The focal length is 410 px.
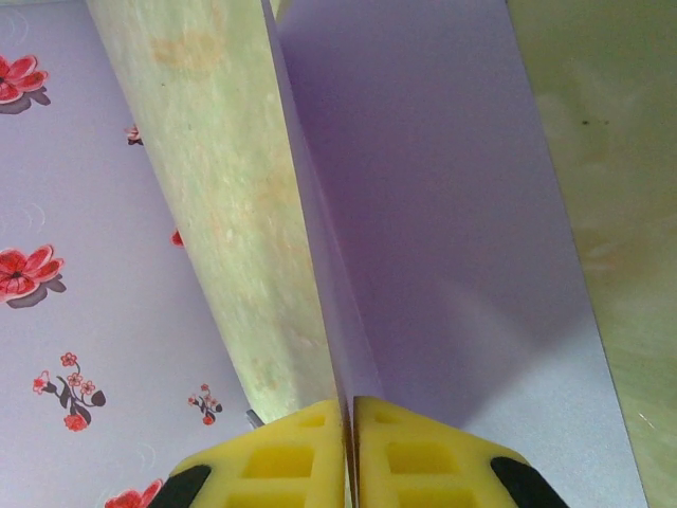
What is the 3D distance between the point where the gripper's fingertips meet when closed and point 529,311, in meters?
0.05

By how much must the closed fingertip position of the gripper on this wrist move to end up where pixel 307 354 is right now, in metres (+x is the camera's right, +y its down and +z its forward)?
(-0.025, 0.030, 0.183)

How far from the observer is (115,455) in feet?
2.03

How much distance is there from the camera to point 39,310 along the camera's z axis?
58.4cm

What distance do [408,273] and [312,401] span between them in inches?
8.07

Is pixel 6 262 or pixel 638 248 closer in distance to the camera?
pixel 638 248

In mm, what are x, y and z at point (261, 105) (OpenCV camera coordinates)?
(-37, -70, 192)

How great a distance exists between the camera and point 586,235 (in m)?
0.08

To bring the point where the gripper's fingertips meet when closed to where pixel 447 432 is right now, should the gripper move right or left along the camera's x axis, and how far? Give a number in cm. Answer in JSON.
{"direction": "right", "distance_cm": 1.7}

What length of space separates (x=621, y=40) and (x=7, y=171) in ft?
2.39

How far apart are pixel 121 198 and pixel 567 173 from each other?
67.9 cm

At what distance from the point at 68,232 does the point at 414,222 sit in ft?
2.10

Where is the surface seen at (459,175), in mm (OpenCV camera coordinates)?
(30, -20, 105)

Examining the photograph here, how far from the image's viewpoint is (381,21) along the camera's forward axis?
108 mm

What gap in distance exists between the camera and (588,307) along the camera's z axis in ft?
0.29

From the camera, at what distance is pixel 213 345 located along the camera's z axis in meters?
0.69

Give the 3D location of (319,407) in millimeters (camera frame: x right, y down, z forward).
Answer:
(-4, 31, 84)

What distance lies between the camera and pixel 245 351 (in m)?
0.48

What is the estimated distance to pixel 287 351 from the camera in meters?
0.32

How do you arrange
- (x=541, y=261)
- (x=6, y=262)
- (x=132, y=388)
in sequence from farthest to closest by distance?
(x=132, y=388) > (x=6, y=262) > (x=541, y=261)

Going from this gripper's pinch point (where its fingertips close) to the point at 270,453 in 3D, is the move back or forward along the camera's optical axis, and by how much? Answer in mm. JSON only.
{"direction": "back", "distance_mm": 22}

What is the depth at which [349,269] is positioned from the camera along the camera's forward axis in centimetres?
17.6

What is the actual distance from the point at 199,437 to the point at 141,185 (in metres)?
0.42

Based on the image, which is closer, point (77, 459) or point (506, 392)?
point (506, 392)

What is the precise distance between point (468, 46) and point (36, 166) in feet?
2.26

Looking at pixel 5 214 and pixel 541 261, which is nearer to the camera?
pixel 541 261

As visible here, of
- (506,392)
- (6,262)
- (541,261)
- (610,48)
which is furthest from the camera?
(6,262)
